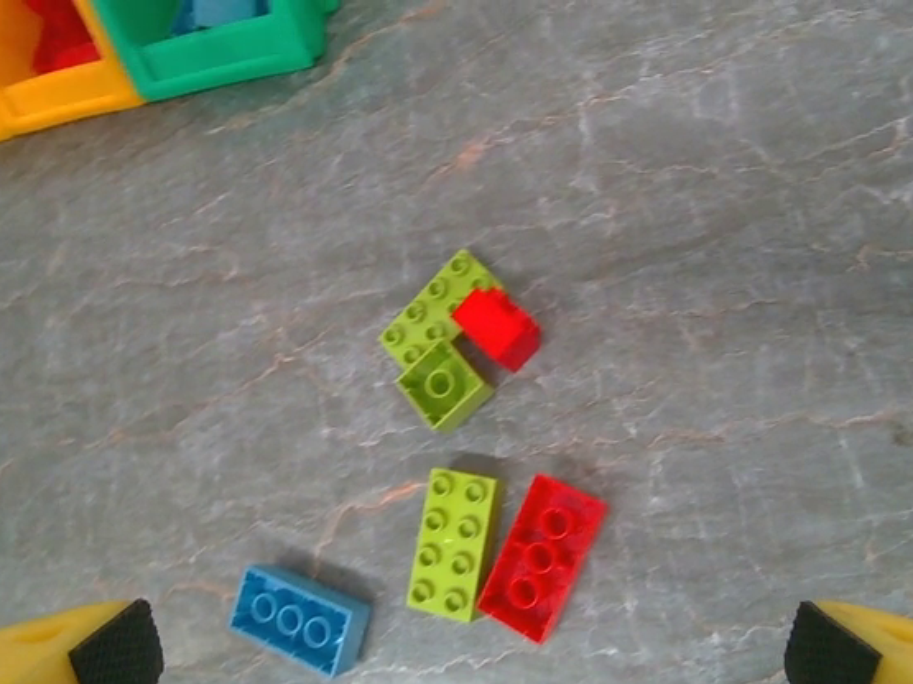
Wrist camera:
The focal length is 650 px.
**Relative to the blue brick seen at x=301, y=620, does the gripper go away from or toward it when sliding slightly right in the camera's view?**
away from

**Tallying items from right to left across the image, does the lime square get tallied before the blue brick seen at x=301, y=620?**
yes

